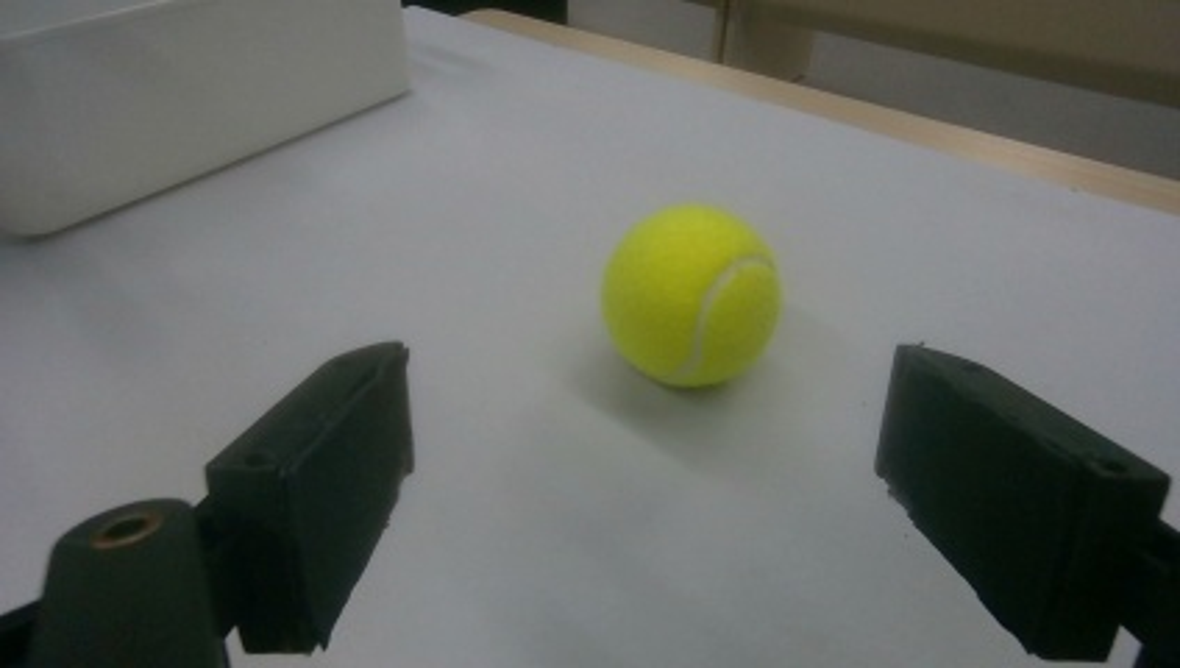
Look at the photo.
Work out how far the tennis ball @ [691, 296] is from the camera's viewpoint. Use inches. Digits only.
7.9
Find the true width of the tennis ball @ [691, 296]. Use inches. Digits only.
2.5
